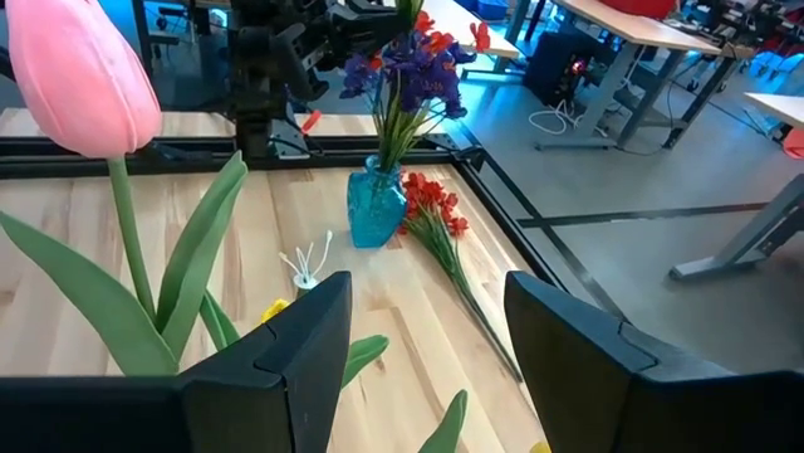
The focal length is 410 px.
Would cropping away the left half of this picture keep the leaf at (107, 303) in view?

No

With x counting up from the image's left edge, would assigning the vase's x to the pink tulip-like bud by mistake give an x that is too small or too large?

Too large

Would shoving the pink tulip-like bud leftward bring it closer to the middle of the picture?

No

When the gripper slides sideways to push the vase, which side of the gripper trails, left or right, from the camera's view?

Right

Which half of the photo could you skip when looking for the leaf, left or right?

Right

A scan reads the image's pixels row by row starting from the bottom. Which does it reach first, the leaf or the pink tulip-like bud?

The leaf

